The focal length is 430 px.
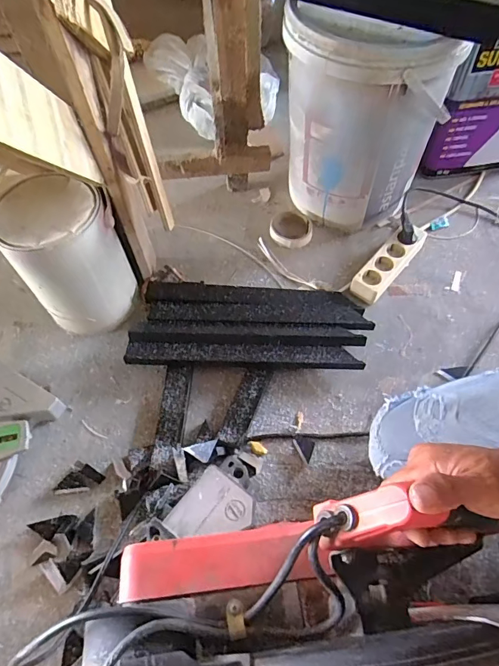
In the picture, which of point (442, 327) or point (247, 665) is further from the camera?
point (442, 327)

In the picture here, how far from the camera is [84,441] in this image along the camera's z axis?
0.71 metres

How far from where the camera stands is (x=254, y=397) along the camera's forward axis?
0.72 metres

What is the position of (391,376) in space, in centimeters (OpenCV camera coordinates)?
(25.0, 7.9, 74.6)

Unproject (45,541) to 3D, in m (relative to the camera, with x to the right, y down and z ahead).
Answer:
(-0.294, 0.301, 0.613)

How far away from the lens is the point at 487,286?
2.721 ft

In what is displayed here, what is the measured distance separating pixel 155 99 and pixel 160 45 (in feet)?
0.41

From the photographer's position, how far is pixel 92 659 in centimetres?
33.7

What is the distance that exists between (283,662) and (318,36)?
76.0 centimetres

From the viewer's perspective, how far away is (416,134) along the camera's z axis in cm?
75.0

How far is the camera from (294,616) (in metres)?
0.36

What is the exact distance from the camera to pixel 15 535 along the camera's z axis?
0.63 meters

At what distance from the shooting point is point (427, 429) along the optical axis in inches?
21.45

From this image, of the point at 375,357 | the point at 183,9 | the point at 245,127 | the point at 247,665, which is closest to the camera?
the point at 247,665

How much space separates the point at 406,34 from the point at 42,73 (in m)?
0.52

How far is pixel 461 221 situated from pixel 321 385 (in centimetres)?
49.7

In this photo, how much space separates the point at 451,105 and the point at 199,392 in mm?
739

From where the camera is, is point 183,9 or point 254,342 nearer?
point 254,342

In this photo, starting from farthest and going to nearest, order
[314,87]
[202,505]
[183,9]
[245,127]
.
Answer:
[183,9]
[245,127]
[314,87]
[202,505]

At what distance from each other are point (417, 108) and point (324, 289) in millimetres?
338

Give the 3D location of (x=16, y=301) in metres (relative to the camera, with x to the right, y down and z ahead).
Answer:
(-0.461, -0.059, 0.862)

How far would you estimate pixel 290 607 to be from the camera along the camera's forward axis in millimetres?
369

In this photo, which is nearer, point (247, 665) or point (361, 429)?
point (247, 665)
